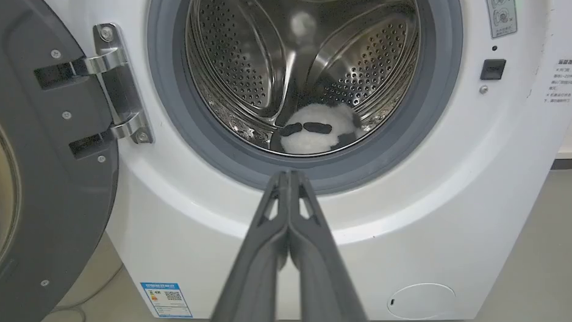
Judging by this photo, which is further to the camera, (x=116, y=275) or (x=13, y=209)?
(x=116, y=275)

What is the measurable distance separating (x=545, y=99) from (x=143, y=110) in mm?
455

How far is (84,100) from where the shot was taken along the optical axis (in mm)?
299

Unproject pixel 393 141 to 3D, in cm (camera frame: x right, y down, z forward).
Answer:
(13.5, -2.5, 37.3)

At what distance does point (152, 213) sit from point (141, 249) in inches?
3.46

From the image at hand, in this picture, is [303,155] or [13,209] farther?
[303,155]

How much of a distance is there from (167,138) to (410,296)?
0.458m

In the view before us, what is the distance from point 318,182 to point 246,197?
0.107 metres

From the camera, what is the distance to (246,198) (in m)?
0.432

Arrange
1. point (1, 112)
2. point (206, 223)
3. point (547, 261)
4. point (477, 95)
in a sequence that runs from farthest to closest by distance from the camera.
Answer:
point (547, 261) → point (206, 223) → point (477, 95) → point (1, 112)

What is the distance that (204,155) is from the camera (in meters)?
0.396

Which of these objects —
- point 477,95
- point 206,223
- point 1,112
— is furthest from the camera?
point 206,223

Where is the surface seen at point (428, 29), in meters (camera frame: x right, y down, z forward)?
(0.151, -0.140, 0.310)

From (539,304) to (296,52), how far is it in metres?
0.735

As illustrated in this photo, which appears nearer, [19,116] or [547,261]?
[19,116]

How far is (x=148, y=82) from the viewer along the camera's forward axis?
0.350 m

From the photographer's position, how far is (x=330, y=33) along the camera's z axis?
65.6 cm

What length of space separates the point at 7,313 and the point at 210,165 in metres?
0.270

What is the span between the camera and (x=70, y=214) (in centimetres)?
32.6

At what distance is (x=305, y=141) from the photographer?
1.840 feet

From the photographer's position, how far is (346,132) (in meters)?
0.559

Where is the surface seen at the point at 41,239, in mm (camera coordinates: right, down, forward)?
(-258, 83, 313)

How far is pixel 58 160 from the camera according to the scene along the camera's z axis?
301mm
